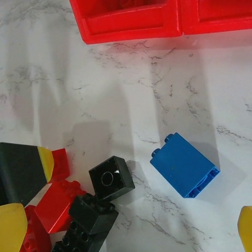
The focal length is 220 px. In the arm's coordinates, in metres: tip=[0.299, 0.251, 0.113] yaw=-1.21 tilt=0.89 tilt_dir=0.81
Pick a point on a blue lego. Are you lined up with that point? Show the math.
Blue lego: pixel (185, 164)
Where the gripper would land, going straight down: (191, 213)
Gap right in the image ≈ 0.007 m, ignoring height (the point only appears left of the landing spot because of the viewpoint)
Gap up in the image ≈ 0.034 m
Image right, in the arm's axes = (cos(yaw), sin(yaw)) = (cos(-1.21), sin(-1.21)) = (0.353, -0.936)
Image up, in the arm's axes = (-sin(yaw), cos(yaw)) = (0.936, 0.353)
Move = gap right × image right + gap up × image up = 0.007 × (0.353, -0.936) + 0.034 × (0.936, 0.353) = (0.034, 0.005) m
Target = tip + move = (0.299, 0.251) + (0.034, 0.005) = (0.333, 0.256) m
Length of the move = √(0.034² + 0.005²) = 0.034 m
Lined up (within 0.02 m)? 0.034 ≥ 0.02, so no
